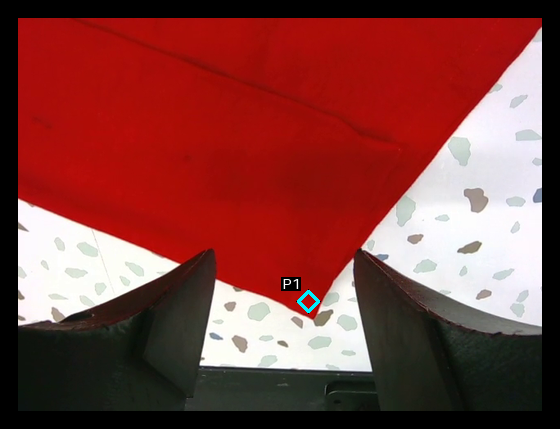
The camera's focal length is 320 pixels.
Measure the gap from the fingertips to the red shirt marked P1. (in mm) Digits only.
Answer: 99
